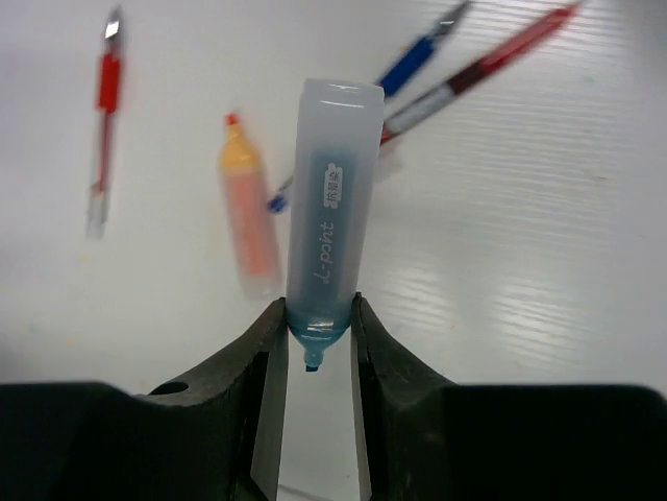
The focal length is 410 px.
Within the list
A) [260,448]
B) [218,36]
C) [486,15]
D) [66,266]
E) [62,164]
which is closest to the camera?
[260,448]

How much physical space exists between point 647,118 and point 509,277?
0.300ft

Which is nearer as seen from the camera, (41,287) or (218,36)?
(218,36)

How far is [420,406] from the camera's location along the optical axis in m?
0.041

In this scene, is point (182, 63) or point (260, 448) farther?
point (182, 63)

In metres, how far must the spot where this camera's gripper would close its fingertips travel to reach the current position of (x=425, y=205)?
0.091

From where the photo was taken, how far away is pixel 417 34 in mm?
188

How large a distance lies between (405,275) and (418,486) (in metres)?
0.182

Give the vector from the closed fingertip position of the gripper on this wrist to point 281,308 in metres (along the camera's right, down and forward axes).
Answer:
(-0.012, -0.002, -0.019)

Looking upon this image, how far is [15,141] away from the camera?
10.11 inches

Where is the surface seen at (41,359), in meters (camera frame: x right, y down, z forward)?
(-0.226, 0.081, 0.313)

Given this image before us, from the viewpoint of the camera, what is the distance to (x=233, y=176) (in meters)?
0.218

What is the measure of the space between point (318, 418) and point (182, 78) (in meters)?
0.218

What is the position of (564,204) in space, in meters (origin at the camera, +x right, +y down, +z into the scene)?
(0.109, -0.023, 0.195)

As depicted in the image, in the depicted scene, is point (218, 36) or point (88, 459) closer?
point (88, 459)

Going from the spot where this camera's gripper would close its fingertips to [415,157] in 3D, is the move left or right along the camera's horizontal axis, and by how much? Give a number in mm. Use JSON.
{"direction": "right", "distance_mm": 45}

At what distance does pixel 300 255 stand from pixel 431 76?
0.118 metres

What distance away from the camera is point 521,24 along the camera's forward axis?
177mm

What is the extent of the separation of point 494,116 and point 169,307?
22.2 cm

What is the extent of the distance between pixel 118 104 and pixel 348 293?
0.189 metres

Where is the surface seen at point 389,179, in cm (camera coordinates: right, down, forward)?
(2.7, -3.8, 21.0)

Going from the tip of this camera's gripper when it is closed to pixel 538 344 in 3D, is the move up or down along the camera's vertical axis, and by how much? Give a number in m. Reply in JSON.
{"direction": "down", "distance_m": 0.030}

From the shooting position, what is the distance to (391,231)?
0.218 m

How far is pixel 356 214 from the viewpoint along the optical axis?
0.402 feet

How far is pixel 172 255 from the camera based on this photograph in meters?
0.256

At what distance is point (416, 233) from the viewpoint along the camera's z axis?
216 millimetres

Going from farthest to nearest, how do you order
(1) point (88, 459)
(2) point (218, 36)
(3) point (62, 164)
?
1. (3) point (62, 164)
2. (2) point (218, 36)
3. (1) point (88, 459)
